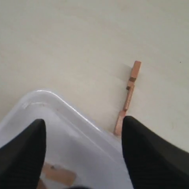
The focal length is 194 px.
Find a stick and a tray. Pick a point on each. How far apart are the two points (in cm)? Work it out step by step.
Stick: pixel (128, 99), depth ~ 20.1 cm
Tray: pixel (49, 114), depth ~ 21.2 cm
Difference across the image ~ 8.4 cm
Depth difference = 21.2 - 20.1 = 1.1 cm
Straight-line distance = sqrt(difference across the image**2 + depth difference**2) = sqrt(8.4**2 + 1.1**2) = 8.5 cm
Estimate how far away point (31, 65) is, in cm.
23.0
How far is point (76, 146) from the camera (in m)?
0.20
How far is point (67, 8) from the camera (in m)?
0.24
